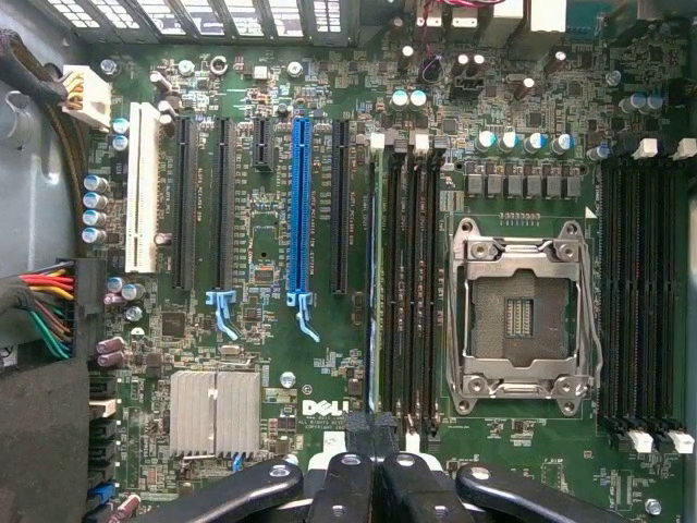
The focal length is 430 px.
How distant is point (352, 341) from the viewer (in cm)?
22.7

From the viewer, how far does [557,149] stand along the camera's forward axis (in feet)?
0.740

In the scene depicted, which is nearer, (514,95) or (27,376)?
(27,376)

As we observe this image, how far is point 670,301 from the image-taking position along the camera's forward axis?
22.4cm

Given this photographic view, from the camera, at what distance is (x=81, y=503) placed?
7.83 inches

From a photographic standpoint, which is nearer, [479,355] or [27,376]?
[27,376]

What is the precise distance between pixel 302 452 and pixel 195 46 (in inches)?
8.89

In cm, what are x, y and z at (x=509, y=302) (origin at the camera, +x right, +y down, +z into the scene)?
(8.5, 1.9, 22.5)

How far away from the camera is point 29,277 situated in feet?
0.603

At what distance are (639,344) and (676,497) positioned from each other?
0.085 m

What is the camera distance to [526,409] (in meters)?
0.227

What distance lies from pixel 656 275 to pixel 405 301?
0.135m

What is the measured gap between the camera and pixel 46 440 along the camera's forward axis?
17.5 centimetres

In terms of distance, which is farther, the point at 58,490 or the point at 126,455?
the point at 126,455

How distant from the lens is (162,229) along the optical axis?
228mm

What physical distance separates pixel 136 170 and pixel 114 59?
0.068 metres

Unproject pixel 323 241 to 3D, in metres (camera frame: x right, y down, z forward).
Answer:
(-0.013, -0.013, 0.228)

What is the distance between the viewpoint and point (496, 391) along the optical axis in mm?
222

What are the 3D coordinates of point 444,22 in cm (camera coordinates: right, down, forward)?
(5.0, -12.6, 21.9)

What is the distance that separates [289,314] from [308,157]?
0.082 meters

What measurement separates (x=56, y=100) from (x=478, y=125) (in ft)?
0.668
